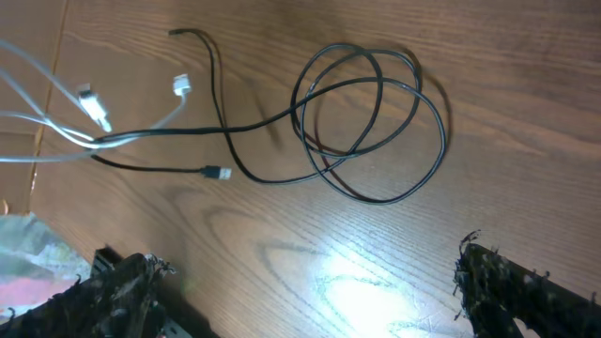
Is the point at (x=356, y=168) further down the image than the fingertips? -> no
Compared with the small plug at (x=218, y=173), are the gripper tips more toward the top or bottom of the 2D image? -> bottom
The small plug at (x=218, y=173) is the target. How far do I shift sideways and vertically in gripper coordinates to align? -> 12.4 cm left and 13.1 cm down
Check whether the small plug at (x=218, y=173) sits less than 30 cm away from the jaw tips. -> no
